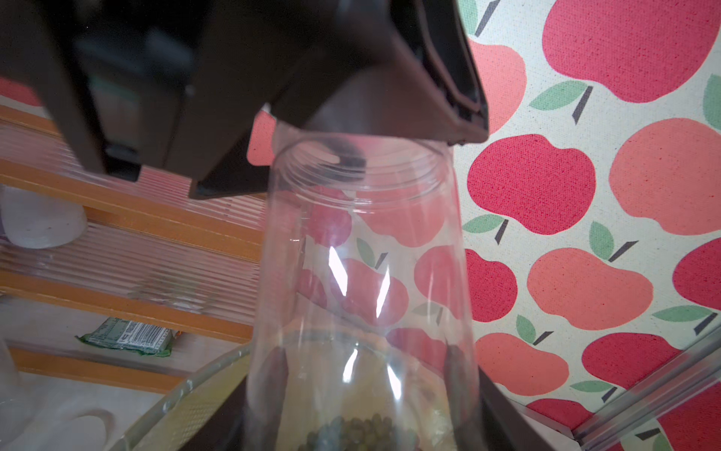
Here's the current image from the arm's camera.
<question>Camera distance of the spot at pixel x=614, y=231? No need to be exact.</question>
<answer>The depth is 16 inches.</answer>
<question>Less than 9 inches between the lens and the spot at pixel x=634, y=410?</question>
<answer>No.</answer>
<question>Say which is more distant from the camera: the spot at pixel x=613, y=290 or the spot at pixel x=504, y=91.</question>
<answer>the spot at pixel x=613, y=290</answer>
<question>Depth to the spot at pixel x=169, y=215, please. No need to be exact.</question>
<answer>Somewhere near 9 inches.</answer>
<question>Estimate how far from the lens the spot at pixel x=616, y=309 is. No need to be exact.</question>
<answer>I'd say 18 inches.</answer>
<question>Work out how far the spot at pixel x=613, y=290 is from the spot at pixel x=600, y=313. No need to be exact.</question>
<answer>Roughly 2 inches.</answer>
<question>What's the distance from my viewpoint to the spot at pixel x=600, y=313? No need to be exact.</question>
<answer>18 inches.</answer>
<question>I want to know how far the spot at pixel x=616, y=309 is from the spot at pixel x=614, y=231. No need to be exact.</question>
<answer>Best guess: 6 inches.</answer>
